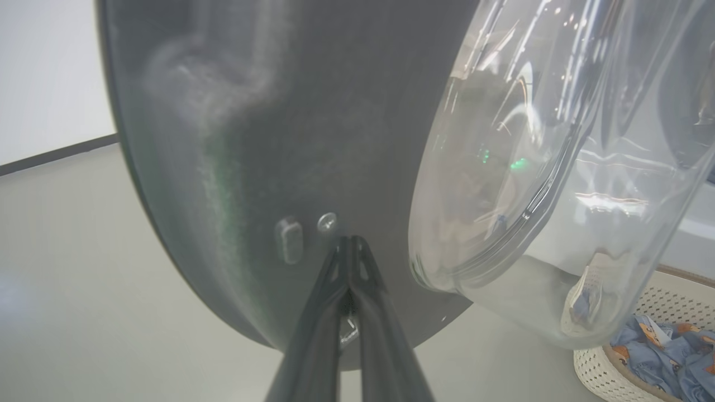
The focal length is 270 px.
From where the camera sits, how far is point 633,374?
1.344ft

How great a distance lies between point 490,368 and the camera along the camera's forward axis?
471 millimetres

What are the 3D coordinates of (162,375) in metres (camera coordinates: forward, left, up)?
(0.548, 0.390, -0.368)

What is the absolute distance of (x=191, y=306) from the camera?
0.621m

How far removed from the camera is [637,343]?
0.435 meters

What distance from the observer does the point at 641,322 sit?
0.456 m

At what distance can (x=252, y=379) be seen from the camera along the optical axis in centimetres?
52.3

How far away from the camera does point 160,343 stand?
0.567 meters

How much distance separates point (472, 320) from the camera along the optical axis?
0.532m

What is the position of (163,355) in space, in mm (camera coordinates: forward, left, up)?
(567, 399, -338)

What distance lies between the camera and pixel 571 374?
1.452ft

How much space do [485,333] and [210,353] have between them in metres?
0.550

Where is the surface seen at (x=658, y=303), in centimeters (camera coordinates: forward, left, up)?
(45.1, -53.1, -18.9)
